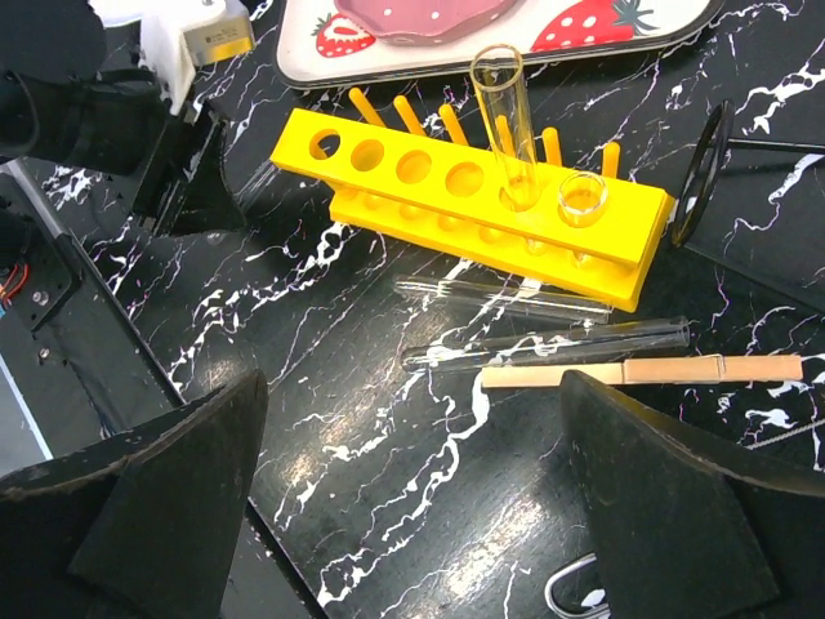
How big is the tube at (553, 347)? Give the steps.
Real span ≈ 18.4 cm
Edges: (403, 363), (689, 334)
Span in pixels = √((689 - 403)² + (363 - 334)²) = 287 px
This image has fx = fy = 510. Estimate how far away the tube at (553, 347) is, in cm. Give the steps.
Distance from the camera = focal length · real span / span in pixels = 510 · 18.4 / 287 = 32.7 cm
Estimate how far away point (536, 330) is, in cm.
33.3
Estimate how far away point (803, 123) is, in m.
0.309
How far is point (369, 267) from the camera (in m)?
0.384
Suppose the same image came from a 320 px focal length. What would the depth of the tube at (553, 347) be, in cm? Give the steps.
Distance from the camera = focal length · real span / span in pixels = 320 · 18.4 / 287 = 20.5 cm
